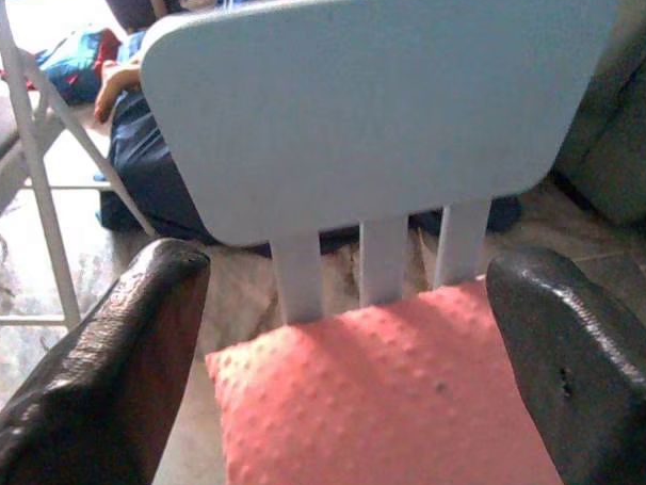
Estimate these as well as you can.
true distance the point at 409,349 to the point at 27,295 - 823 mm
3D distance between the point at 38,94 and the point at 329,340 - 547 mm
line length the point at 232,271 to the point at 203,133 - 620 mm
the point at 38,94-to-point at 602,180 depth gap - 287 mm
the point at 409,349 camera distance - 407 mm
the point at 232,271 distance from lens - 903 mm
